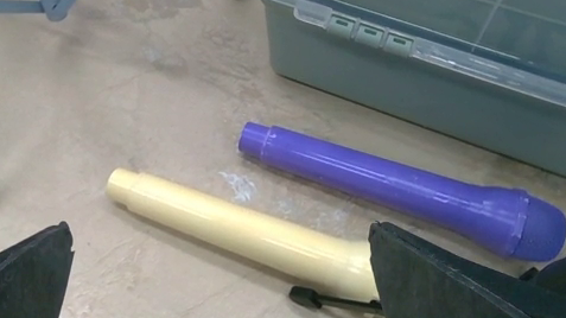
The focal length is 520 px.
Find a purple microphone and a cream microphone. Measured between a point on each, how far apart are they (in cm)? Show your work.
Purple microphone: pixel (500, 216), depth ≈ 34.4 cm
Cream microphone: pixel (324, 260), depth ≈ 33.4 cm
Difference in the image plane ≈ 12.3 cm
Depth difference = 34.4 - 33.4 = 1.0 cm
Total distance = √(difference in the image plane² + depth difference²) = √(12.3² + 1.0²) = 12.3 cm
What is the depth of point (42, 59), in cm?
48.3
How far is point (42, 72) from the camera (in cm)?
47.5
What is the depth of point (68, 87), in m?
0.464
